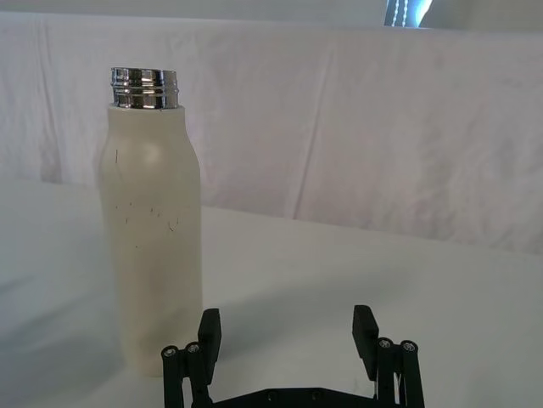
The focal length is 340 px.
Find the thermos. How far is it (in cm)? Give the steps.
Position in the image: (151, 221)
Edges: (104, 222), (200, 218)
Span in the image = sqrt((200 - 104)^2 + (222 - 218)^2) = 96 px
Real span: about 6.2 cm
Distance = focal length * real span / span in the image = 340 * 6.2 / 96 = 22.0 cm
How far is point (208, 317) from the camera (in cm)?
16.6
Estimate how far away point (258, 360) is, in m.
0.284
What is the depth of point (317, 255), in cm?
46.1
